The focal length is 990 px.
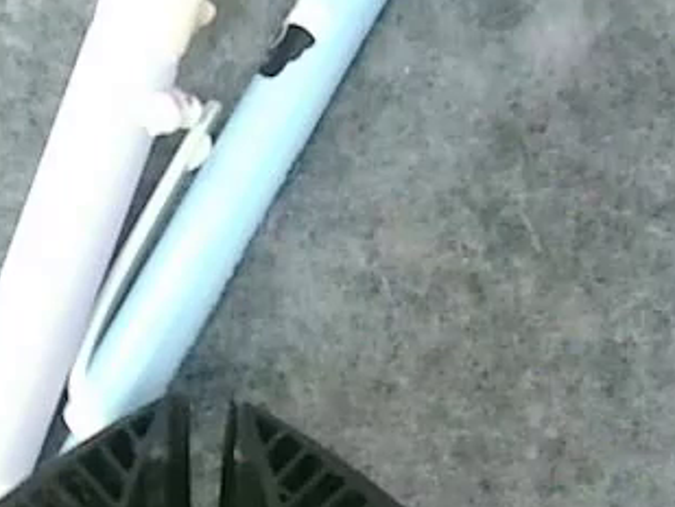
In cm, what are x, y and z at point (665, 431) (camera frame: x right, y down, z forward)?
(4.7, 2.6, 14.9)

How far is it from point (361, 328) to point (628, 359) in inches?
1.56

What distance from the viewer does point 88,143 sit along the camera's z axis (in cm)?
11.7

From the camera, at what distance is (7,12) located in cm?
13.2

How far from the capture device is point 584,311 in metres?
0.147

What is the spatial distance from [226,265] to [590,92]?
0.061m

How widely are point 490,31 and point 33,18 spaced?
2.55 inches

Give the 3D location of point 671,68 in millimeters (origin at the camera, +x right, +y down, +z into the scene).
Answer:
(49, -27, 153)

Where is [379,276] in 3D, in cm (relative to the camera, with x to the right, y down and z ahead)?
(0.6, 0.3, 14.0)

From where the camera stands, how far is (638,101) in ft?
0.497

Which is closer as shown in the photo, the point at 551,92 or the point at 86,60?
the point at 86,60

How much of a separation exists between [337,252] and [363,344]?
0.044 feet

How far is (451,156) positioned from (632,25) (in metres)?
0.034

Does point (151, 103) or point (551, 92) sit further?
point (551, 92)

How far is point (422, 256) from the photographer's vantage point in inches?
5.58

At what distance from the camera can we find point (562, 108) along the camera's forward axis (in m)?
0.148

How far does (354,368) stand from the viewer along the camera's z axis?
0.138 metres

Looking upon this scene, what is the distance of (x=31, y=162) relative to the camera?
13.1 cm

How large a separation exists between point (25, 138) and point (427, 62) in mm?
58

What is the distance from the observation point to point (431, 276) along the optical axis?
0.142m
